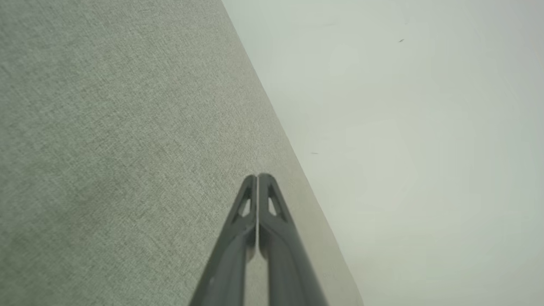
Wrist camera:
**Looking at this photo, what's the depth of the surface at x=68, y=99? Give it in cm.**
14.5 centimetres

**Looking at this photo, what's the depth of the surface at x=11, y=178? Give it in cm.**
11.1 centimetres

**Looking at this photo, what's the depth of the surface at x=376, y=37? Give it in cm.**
52.9 centimetres

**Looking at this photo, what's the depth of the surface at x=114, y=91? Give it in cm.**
16.8 centimetres

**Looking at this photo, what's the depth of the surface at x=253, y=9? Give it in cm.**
52.4 centimetres

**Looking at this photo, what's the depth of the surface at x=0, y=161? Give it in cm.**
10.9 centimetres

